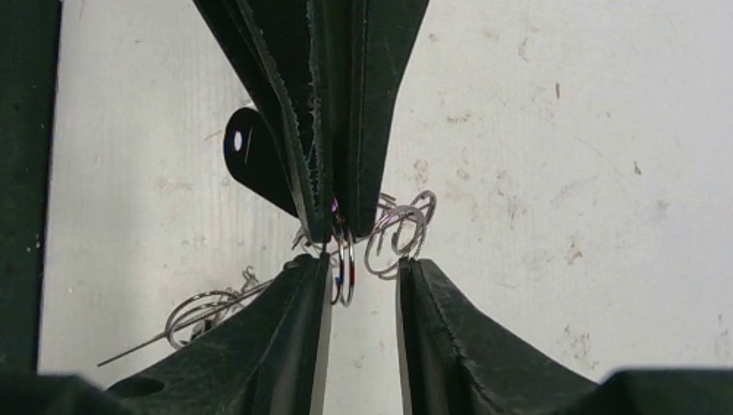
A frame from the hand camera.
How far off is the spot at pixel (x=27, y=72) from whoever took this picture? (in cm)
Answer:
It's roughly 35cm from the lens.
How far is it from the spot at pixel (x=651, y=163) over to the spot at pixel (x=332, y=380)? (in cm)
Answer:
Around 31cm.
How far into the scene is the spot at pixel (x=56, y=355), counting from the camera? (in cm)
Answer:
34cm, roughly.
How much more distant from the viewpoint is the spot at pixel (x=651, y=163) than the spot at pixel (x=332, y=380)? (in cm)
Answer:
My estimate is 12cm.
